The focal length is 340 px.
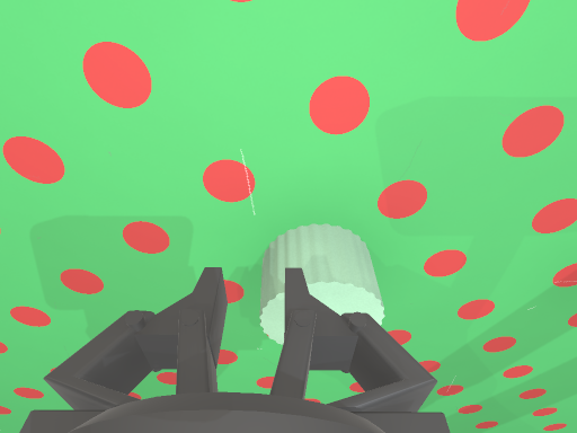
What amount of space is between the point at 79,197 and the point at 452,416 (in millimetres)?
338

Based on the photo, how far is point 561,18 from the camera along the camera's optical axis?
97mm

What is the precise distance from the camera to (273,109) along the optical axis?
11.4 cm

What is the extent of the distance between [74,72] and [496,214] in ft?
0.544

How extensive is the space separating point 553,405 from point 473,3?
0.342 metres

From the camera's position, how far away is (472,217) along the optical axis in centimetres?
14.7

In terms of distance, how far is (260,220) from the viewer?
0.146 meters

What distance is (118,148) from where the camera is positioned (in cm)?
12.2

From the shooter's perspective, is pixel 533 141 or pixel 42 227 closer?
pixel 533 141

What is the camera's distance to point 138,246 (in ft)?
0.507

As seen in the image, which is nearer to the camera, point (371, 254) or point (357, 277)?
point (357, 277)

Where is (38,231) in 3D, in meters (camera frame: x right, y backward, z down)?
(-0.108, -0.147, 0.007)

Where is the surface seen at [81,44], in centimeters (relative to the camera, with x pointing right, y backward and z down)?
(-6.0, -9.9, -5.0)

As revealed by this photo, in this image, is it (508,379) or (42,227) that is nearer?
(42,227)

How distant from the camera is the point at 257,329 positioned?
20.3 centimetres

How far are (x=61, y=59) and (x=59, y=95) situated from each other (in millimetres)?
12

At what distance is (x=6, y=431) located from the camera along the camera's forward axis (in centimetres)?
30.4

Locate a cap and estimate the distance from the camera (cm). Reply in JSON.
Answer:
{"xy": [325, 272], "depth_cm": 12.8}
